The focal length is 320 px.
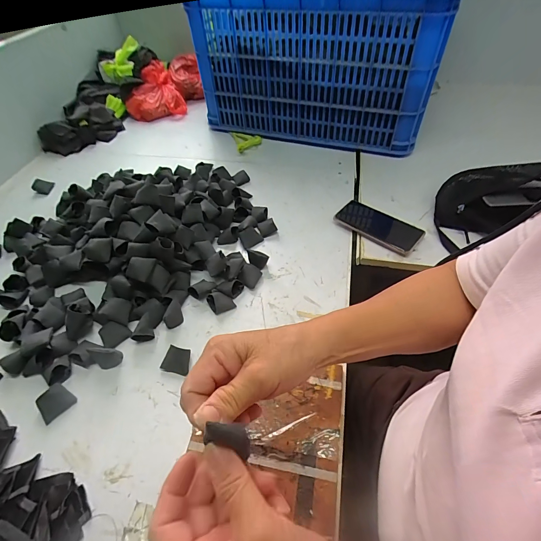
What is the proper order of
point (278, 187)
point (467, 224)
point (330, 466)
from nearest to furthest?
point (330, 466) → point (467, 224) → point (278, 187)

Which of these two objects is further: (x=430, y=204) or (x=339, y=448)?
(x=430, y=204)

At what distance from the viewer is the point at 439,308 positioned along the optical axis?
299 mm

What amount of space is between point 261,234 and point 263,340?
1.368 ft

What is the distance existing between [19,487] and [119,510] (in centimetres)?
11.6

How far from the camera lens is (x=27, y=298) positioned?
54.3 cm

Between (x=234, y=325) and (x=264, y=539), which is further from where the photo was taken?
(x=234, y=325)

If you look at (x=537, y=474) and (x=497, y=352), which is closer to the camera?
(x=537, y=474)

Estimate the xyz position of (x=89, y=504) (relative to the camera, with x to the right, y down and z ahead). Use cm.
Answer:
(-20.6, 26.7, 36.0)

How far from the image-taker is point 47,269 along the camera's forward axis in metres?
0.555

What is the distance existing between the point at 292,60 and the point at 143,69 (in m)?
0.571

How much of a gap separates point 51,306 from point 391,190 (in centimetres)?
71.4

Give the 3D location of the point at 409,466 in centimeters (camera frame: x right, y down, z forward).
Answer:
(13.7, 19.4, 31.3)

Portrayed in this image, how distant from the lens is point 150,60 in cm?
98.6

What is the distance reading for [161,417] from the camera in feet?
1.377

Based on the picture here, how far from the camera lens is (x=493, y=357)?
22.1 centimetres

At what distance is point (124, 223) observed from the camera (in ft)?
1.820

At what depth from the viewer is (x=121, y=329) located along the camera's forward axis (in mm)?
496

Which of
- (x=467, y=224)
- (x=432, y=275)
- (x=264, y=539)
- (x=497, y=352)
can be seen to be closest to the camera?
(x=264, y=539)

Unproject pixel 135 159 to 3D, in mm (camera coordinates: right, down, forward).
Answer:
(-373, -307, 874)

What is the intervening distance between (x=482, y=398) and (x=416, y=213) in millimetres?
505

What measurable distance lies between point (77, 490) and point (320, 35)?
2.889 feet

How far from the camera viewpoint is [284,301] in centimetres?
53.3
